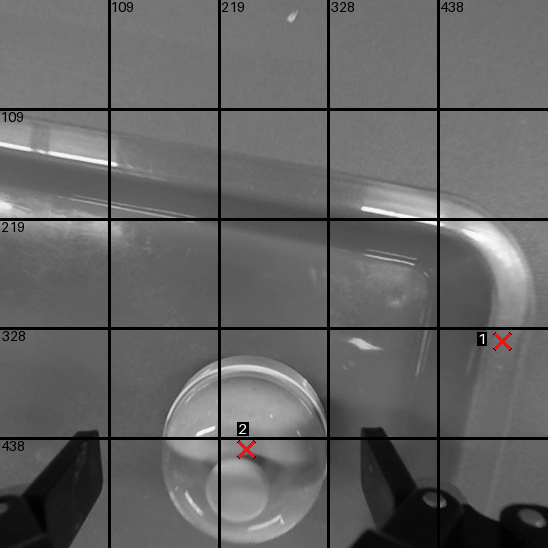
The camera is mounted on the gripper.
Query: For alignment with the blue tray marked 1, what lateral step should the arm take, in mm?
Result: I'd say 90mm to the right.
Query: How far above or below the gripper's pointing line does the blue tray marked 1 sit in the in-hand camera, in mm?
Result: Nudge it 40mm up.
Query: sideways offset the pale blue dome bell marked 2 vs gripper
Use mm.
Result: 6mm to the right to line up with the pale blue dome bell marked 2.
